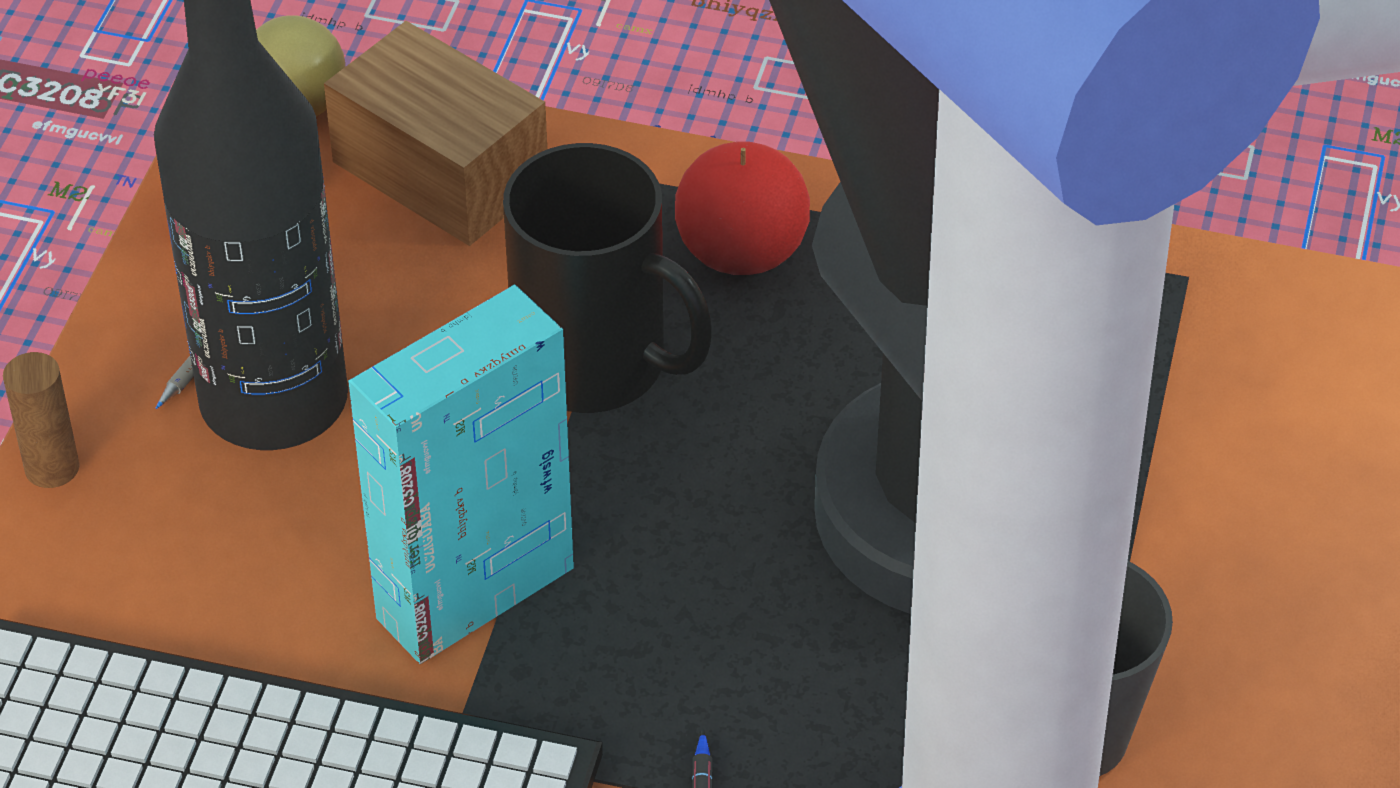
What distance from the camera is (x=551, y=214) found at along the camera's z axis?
1690 millimetres

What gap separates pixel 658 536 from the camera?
1.644 m

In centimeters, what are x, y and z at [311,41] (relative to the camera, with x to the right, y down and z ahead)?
(-20.9, -18.9, 180.4)

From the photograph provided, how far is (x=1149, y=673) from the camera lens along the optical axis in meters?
1.488

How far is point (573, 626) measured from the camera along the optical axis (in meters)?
1.608

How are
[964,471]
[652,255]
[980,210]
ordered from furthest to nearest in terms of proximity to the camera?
[652,255] → [964,471] → [980,210]

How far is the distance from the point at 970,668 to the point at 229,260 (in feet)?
1.727

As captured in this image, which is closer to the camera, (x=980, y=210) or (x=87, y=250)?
(x=980, y=210)

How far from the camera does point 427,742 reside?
1542 mm

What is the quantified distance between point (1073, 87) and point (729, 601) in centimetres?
71.7

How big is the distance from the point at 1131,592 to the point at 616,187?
34.2 centimetres

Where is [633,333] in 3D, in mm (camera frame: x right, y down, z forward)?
(-33, -30, 1665)

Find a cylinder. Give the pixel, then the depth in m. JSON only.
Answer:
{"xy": [41, 419], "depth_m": 1.630}

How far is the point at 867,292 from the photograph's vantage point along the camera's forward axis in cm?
151.2

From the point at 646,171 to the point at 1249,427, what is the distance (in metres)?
0.332

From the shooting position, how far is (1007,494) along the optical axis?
111.5 cm

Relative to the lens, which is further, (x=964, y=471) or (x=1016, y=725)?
(x=1016, y=725)

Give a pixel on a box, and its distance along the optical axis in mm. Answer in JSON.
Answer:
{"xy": [465, 471], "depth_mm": 1519}

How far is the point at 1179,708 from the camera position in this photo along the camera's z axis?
1579mm
